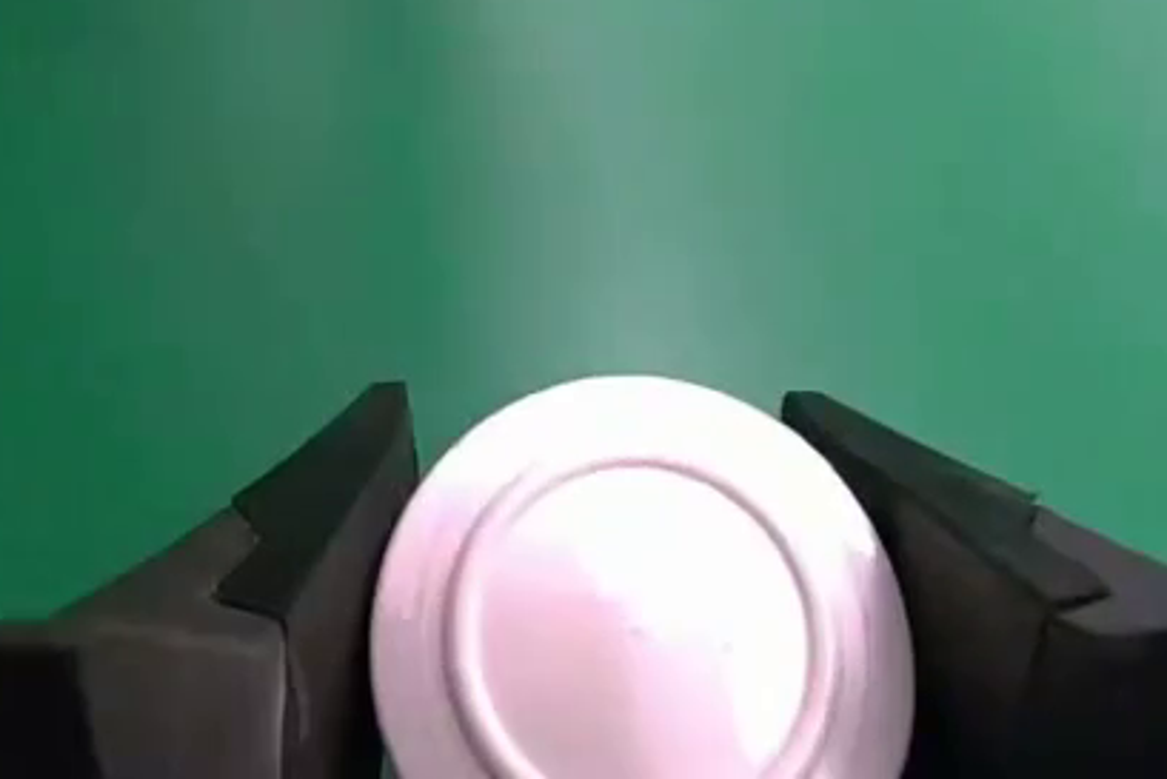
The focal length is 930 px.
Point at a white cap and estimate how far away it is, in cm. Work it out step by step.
Pixel: (640, 612)
Edges: (380, 577), (891, 577)
Size in the image = 891 - 380 = 511 px
Real size ≈ 4.3 cm
Distance = focal length × real size / size in the image = 930 × 4.3 / 511 = 7.8 cm
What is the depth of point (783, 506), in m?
0.083
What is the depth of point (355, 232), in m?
0.216
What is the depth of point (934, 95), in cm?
23.9
